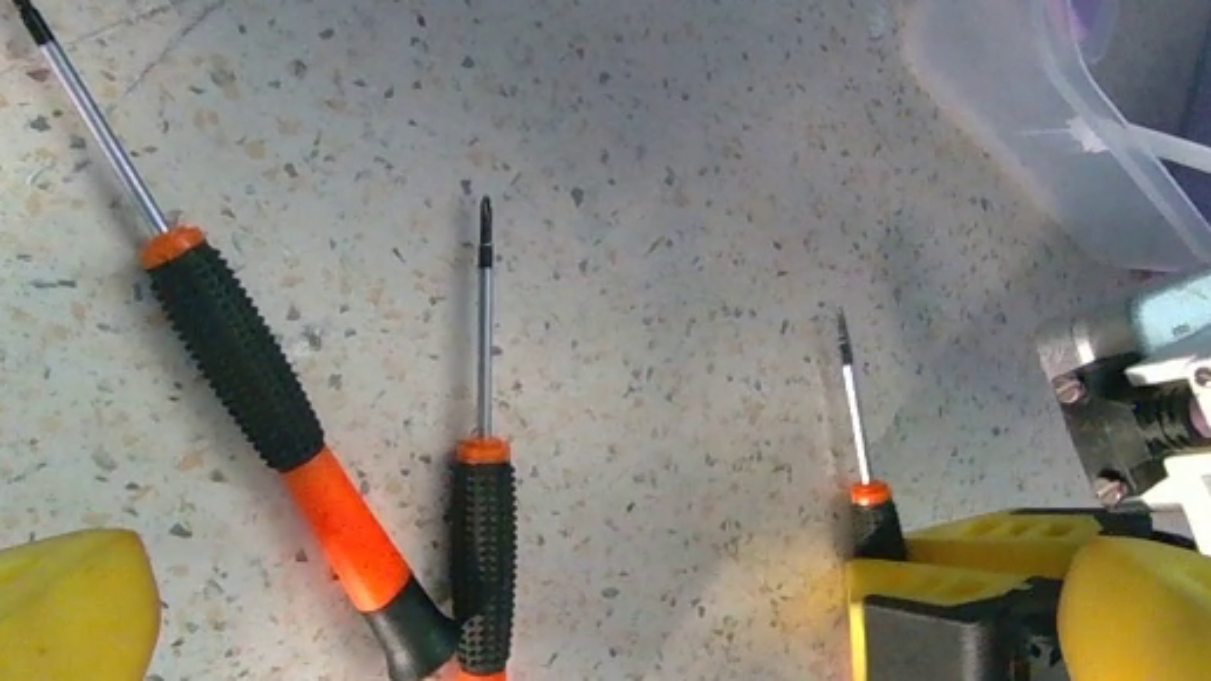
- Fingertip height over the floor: 10 cm
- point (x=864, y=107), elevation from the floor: 0 cm
